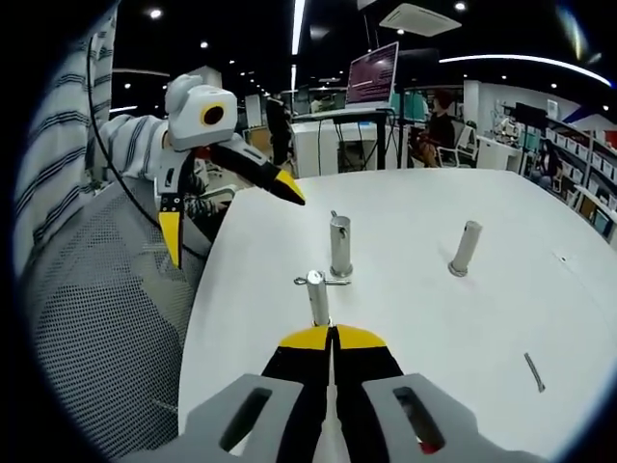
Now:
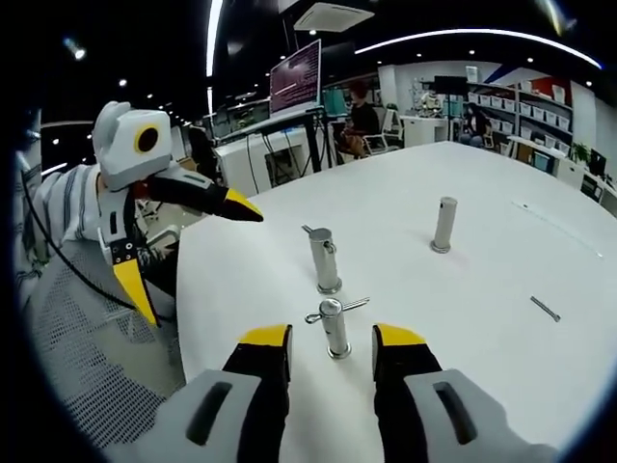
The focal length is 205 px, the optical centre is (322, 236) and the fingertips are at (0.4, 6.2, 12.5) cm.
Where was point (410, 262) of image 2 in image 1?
[422, 274]
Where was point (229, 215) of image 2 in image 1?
[276, 193]
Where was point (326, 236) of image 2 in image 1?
[344, 223]
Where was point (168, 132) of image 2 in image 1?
[234, 111]
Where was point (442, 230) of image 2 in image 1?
[463, 253]
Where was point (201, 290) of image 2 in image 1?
[235, 245]
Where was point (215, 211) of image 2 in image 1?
[265, 186]
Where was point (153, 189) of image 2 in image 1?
[214, 155]
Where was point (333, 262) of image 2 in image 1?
[347, 248]
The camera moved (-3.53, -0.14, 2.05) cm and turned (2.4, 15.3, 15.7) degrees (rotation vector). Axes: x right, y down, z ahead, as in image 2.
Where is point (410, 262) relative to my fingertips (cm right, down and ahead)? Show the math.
Same point in image 1: (422, 274)
Lens distortion: too large to triangulate
Depth by eye ≈ 21.3 cm
Right of the camera ≈ 9.8 cm
Down from the camera ≈ 3.0 cm
From the fingertips = (right, down, depth) − fingertips = (9.8, 3.0, 21.3) − (0.4, 6.2, 12.5) = (9.4, -3.2, 8.8) cm
Would the fingertips close on that exact spot? no
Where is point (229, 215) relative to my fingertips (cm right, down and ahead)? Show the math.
Same point in image 1: (276, 193)
Lens distortion: too large to triangulate
Depth by eye ≈ 19.7 cm
Right of the camera ≈ -9.6 cm
Down from the camera ≈ -2.1 cm
From the fingertips = (right, down, depth) − fingertips = (-9.6, -2.1, 19.7) − (0.4, 6.2, 12.5) = (-10.0, -8.3, 7.2) cm
Would the fingertips close on that exact spot? no
